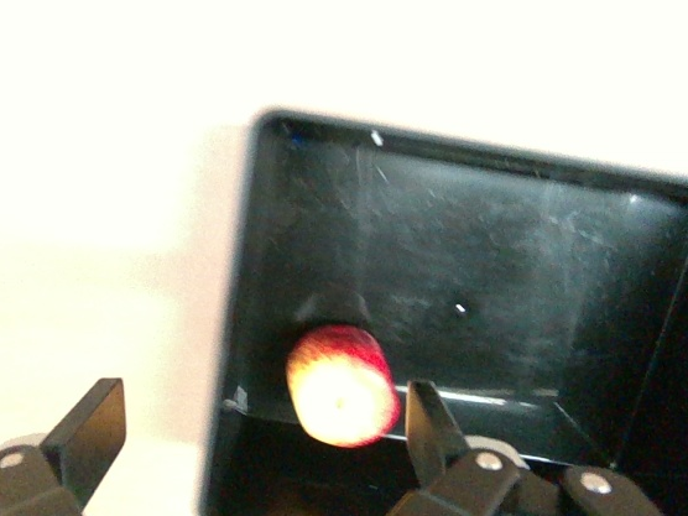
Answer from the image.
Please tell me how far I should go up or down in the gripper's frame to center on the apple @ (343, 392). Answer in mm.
Down by 51mm.
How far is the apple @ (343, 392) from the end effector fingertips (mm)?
139mm.
